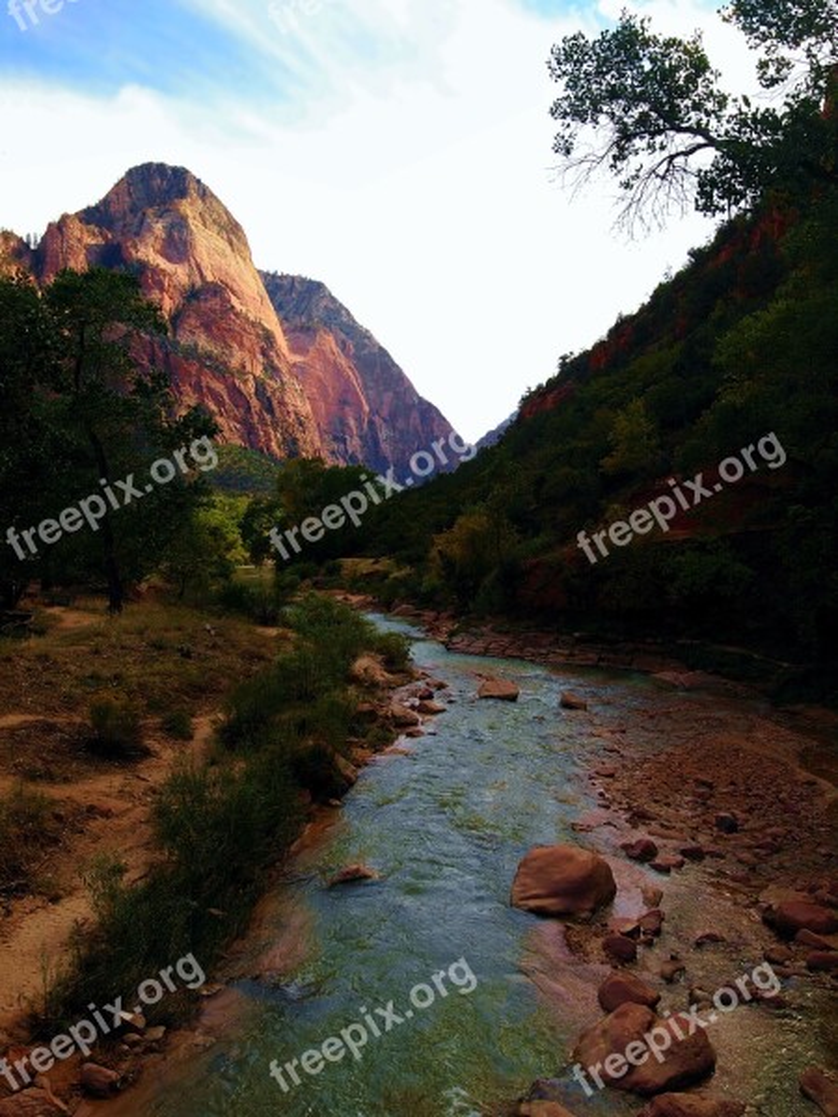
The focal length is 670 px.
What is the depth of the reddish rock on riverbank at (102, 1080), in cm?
525.8
